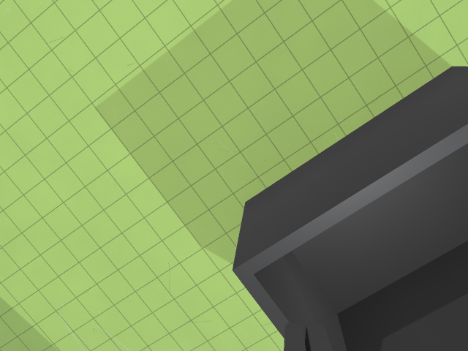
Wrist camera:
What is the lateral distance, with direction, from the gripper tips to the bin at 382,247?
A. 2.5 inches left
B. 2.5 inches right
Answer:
B. 2.5 inches right
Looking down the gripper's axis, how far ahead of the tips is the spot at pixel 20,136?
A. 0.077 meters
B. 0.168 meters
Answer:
B. 0.168 meters
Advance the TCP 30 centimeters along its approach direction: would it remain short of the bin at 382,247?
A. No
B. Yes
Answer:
A. No
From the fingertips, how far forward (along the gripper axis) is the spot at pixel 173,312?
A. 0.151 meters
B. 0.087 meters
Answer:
A. 0.151 meters
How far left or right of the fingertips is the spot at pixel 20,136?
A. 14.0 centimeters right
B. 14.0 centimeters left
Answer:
B. 14.0 centimeters left
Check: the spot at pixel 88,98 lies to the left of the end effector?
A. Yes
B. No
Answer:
A. Yes
